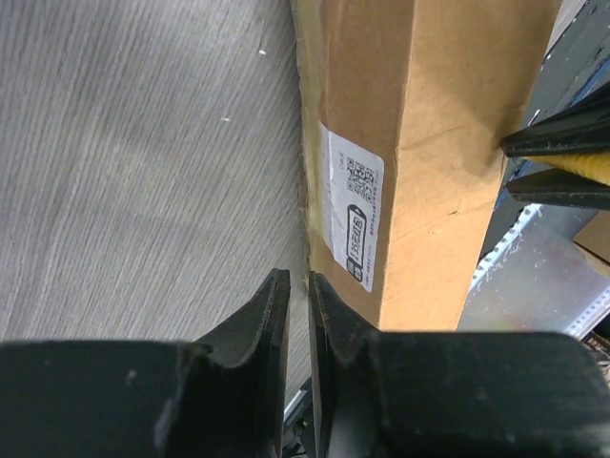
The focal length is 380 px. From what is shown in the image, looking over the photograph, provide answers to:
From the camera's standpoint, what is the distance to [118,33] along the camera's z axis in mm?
143

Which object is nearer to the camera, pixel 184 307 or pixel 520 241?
pixel 184 307

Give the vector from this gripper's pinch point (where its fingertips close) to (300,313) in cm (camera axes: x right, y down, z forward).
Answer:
(-0.1, 4.5, 13.8)

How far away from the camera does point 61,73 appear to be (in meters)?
0.142

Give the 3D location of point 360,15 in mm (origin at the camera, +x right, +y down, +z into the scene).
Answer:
(18, -71, 123)

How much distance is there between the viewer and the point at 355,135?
14.9 centimetres

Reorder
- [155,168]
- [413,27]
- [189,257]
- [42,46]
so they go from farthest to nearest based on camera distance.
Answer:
[189,257]
[155,168]
[42,46]
[413,27]

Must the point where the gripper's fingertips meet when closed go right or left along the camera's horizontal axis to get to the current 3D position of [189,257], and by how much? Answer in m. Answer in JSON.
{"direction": "left", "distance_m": 0.064}

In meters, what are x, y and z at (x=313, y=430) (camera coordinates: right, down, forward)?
(0.002, 0.049, 0.091)

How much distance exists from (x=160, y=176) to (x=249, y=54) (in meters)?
0.071

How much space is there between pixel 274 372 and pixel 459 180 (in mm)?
124

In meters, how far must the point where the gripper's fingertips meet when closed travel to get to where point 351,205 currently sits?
0.044

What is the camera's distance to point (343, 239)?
0.189 meters

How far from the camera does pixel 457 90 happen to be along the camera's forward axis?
0.428 ft

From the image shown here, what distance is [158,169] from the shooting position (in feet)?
0.586

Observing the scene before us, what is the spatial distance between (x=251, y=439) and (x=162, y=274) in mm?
170

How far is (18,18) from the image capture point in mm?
129

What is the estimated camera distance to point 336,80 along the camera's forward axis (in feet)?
0.480

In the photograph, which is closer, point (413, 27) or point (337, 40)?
point (413, 27)

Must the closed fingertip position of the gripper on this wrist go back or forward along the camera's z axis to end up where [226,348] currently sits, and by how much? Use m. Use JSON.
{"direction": "back", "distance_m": 0.078}

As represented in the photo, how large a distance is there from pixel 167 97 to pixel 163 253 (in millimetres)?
85

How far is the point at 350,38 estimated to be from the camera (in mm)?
132

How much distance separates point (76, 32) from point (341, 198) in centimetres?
12.4

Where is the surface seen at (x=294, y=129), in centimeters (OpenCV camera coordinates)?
(-0.6, -5.3, 19.7)

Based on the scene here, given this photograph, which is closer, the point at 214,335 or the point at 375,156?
the point at 214,335

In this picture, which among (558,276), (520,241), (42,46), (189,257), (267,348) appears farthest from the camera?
(558,276)

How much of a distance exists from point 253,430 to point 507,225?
33.8cm
